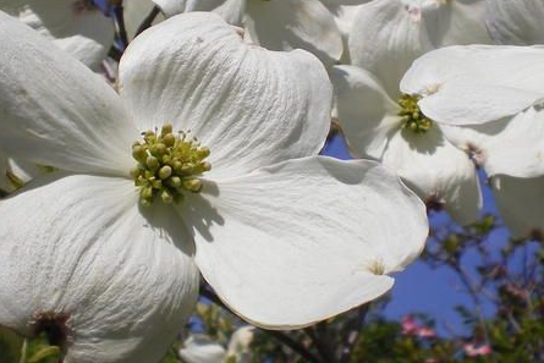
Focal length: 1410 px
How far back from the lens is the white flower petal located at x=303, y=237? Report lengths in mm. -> The white flower petal located at x=303, y=237 sits about 237mm away.
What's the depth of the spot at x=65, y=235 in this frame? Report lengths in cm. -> I'd estimate 21.9cm.
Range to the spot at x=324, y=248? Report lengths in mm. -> Looks like 235mm.
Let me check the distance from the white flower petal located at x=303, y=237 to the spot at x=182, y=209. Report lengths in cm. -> Roughly 2.1cm in a straight line.
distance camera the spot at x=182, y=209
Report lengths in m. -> Looks like 0.240m.
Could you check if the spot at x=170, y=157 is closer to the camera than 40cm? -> Yes
